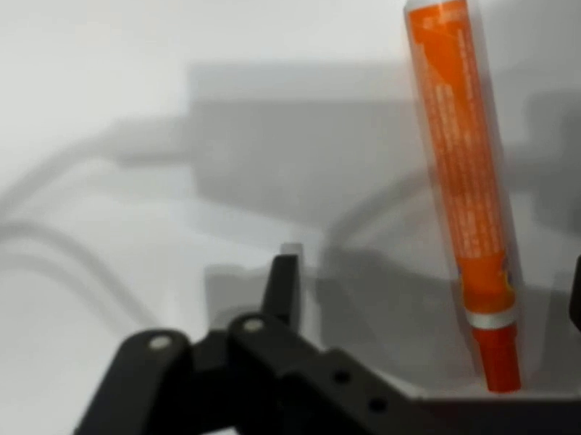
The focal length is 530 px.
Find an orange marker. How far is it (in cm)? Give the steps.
Location: (464, 156)
Endpoints: (438, 189), (497, 178)
Apparent size = √((497 - 438)² + (189 - 178)²) = 60 px
True size ≈ 1.8 cm
Distance from the camera = focal length · true size / apparent size = 530 · 1.8 / 60 = 15.9 cm
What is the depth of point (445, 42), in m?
0.14
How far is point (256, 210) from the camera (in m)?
0.18
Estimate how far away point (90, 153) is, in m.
0.17
